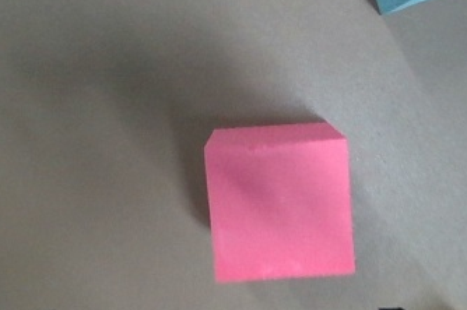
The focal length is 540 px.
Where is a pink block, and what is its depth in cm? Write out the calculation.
Pixel: (277, 179)
Edges: (210, 206), (350, 197)
Span in pixels = √((350 - 210)² + (206 - 197)²) = 140 px
Real span ≈ 5.8 cm
Depth = focal length × real span / span in pixels = 540 × 5.8 / 140 = 22.4 cm
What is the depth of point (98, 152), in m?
0.282
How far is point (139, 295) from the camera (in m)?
0.288
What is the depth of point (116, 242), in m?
0.286
